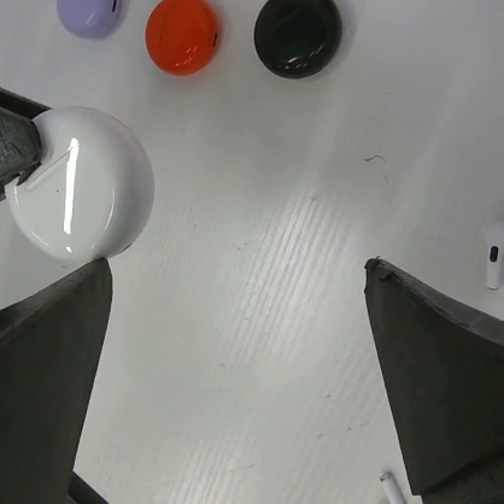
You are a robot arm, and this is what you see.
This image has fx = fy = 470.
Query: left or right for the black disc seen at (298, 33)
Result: right
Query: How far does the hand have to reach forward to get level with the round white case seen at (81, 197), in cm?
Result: approx. 0.9 cm
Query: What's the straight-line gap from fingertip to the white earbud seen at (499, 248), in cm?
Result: approx. 14.6 cm
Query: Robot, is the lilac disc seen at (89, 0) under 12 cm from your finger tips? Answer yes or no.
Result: no
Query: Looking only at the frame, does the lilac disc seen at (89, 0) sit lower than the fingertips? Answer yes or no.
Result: no
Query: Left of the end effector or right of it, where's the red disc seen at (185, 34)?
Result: left
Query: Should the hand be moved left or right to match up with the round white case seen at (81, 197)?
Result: left
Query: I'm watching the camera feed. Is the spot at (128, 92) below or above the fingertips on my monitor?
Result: above
